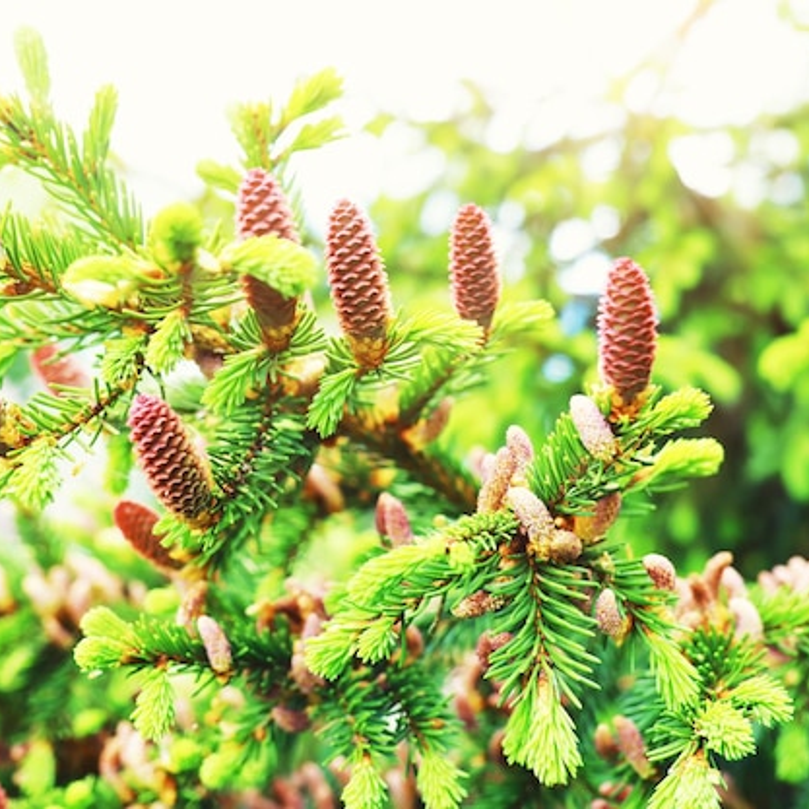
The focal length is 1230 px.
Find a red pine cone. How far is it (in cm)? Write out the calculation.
Location: (266, 224)
Opposite edges: (258, 169), (276, 350)
Span in pixels = sqrt((276 - 258)^2 + (350 - 169)^2) = 182 px
Physical span ≈ 4.9 cm
Depth = focal length * physical span / span in pixels = 1230 * 4.9 / 182 = 33.1 cm
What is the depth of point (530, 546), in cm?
34.1
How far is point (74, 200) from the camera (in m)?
0.37
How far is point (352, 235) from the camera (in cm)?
32.5
